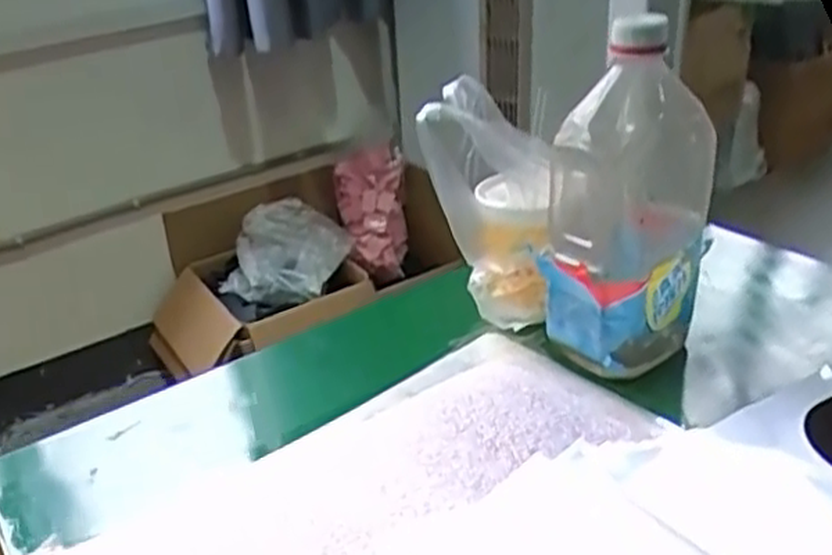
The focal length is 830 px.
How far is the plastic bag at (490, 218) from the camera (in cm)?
58.1
